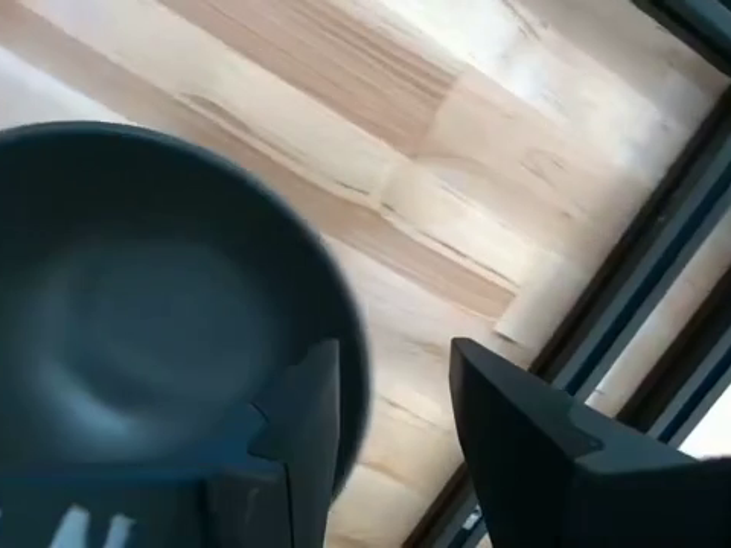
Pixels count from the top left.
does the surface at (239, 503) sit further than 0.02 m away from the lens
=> Yes.
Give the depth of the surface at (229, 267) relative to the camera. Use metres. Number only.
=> 0.193
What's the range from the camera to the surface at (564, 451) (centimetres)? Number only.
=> 6.1
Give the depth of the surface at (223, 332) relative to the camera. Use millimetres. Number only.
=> 202
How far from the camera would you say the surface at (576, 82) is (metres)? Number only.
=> 0.204
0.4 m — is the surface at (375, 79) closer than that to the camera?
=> Yes.
